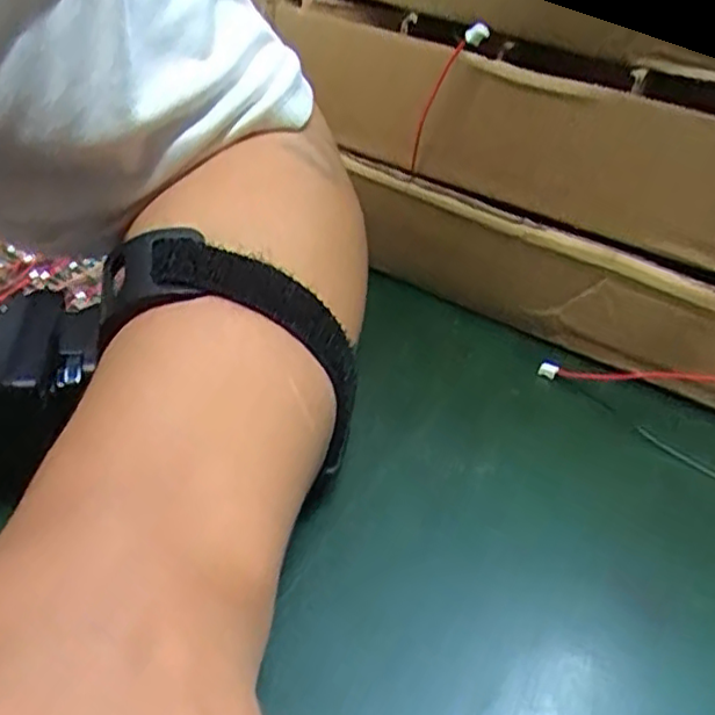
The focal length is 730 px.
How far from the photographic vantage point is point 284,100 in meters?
0.255

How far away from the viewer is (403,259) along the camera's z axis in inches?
13.54

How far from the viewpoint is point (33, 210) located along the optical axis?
0.263 m

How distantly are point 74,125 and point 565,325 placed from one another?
20.8 centimetres

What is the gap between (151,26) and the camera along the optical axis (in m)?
0.226

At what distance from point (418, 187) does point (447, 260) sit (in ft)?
0.124

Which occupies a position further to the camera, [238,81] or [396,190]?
[396,190]

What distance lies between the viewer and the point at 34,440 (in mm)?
201

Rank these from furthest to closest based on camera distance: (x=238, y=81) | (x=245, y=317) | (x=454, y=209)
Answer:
(x=454, y=209) > (x=238, y=81) > (x=245, y=317)

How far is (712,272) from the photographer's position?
10.78 inches

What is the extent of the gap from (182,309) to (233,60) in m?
0.096

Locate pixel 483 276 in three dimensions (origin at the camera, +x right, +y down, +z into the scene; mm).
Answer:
(57, -36, 330)

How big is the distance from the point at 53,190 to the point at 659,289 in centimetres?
22.7

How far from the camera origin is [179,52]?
0.232 metres

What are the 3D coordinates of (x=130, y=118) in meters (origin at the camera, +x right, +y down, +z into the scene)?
(-0.070, -0.074, 0.226)

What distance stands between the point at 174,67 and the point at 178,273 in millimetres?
73

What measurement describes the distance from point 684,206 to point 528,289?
97mm

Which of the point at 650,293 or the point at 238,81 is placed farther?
the point at 650,293

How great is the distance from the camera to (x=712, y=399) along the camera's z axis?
298 millimetres

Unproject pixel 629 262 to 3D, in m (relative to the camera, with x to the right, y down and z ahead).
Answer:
(0.107, -0.037, 0.287)

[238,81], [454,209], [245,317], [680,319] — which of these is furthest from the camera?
[454,209]

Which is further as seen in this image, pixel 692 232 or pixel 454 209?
pixel 454 209

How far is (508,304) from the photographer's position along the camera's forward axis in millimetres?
331
